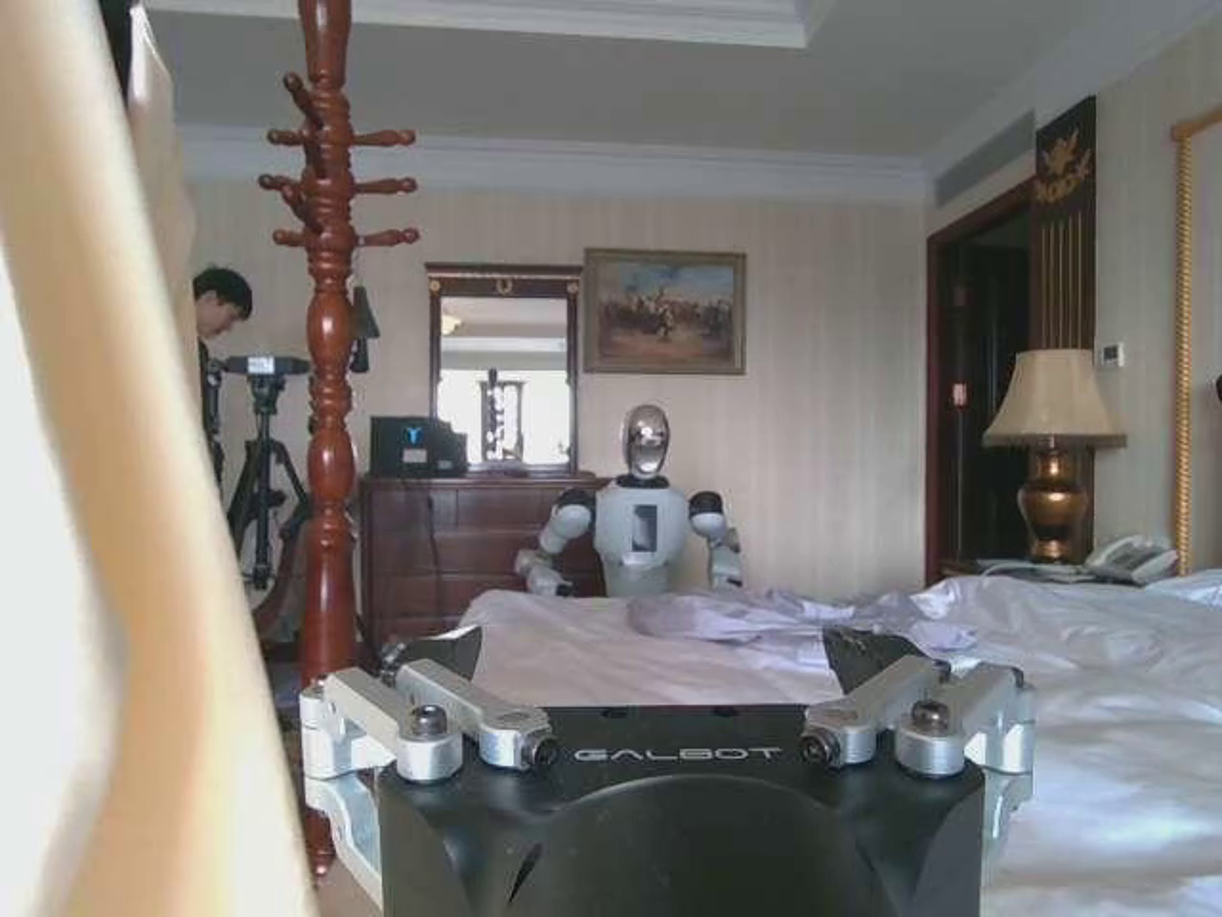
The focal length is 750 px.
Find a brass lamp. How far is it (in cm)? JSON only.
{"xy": [1051, 449], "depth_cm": 255.4}
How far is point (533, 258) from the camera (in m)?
3.68
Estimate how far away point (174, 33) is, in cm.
270.2
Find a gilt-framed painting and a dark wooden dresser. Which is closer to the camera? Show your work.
Gilt-framed painting: at (663, 310), depth ≈ 373.7 cm
Dark wooden dresser: at (430, 547), depth ≈ 315.6 cm
Compare the depths: 315.6 < 373.7
Closer to the camera: dark wooden dresser
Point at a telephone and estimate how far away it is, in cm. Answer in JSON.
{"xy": [1131, 558], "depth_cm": 222.7}
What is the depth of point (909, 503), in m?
3.88
